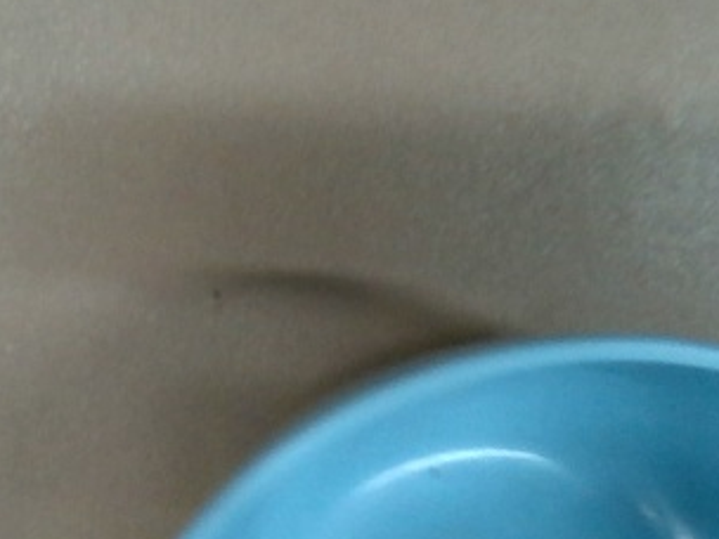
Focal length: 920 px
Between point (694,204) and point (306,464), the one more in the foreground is point (306,464).
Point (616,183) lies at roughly 17.0 cm from the camera.
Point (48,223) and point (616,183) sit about 9.9 cm from each other.
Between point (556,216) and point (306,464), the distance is 6.3 cm.
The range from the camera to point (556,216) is 16.9 cm.
